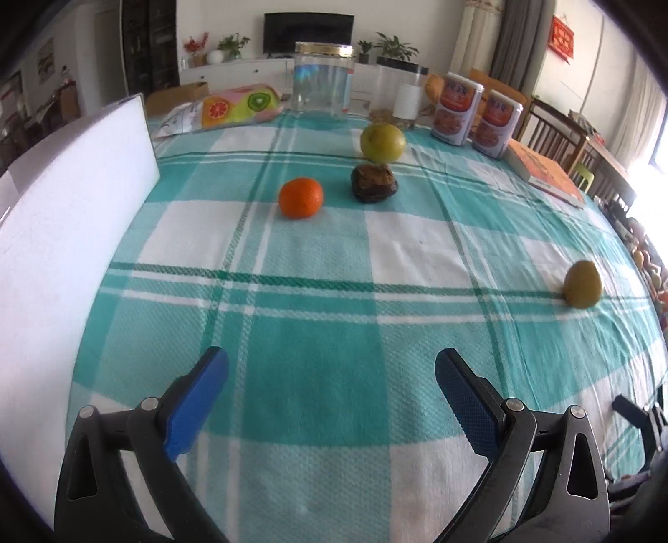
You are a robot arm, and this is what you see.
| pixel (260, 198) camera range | 20.7 centimetres |
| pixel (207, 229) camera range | 18.0 centimetres |
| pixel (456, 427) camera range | 11.1 centimetres |
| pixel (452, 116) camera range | 31.0 centimetres |
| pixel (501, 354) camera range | 13.9 centimetres |
